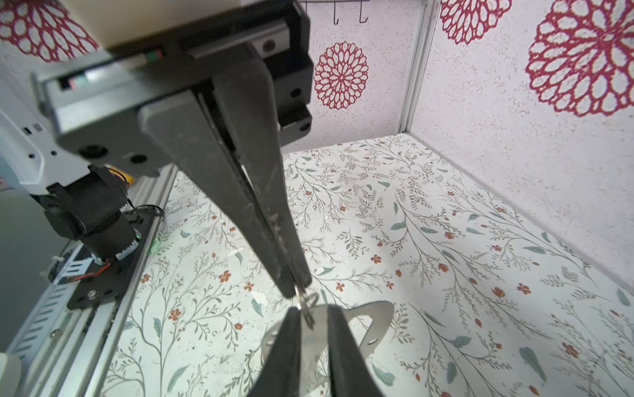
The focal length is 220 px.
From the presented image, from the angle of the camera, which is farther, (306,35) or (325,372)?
(325,372)

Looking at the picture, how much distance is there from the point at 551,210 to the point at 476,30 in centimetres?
40.0

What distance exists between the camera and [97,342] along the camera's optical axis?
290 mm

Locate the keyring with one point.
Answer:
[375,328]

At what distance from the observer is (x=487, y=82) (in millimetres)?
505

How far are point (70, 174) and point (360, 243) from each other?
43.1cm

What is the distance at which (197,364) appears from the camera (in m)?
0.268

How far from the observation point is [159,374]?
262 millimetres

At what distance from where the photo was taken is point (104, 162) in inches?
3.36

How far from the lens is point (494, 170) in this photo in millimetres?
523

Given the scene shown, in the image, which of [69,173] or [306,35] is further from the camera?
[69,173]

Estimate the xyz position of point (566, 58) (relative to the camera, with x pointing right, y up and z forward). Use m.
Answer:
(0.431, 0.213, 0.378)

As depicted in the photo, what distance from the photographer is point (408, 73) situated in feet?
2.283

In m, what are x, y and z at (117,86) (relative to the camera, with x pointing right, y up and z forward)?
(-0.066, 0.033, 0.073)

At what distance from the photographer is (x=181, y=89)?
7.6 centimetres

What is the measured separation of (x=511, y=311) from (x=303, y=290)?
369 millimetres

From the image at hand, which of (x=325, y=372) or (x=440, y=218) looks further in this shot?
(x=440, y=218)

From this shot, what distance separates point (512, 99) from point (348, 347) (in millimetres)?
607
